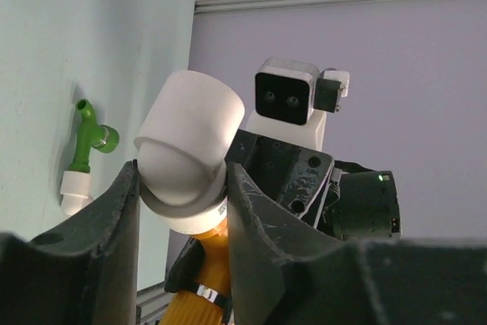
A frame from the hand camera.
(1) in the frame, does the white elbow fitting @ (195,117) sit left or right of the green faucet?
Solution: right
(2) Would a robot that picked up the green faucet and carried it to the white elbow fitting need to move it farther from the camera or closer to the camera?
Solution: closer
